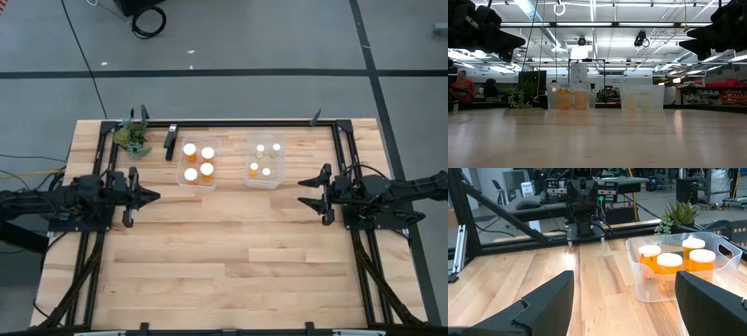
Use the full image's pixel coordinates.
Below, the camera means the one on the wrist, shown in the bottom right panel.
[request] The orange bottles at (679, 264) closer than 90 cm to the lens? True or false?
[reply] true
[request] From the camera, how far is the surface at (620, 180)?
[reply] 128.5 cm
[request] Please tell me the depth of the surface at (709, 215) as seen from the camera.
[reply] 384.2 cm
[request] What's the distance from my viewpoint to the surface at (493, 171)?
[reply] 460.4 cm
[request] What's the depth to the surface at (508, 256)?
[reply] 72.1 cm
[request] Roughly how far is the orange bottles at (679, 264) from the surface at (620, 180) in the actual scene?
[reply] 98.8 cm
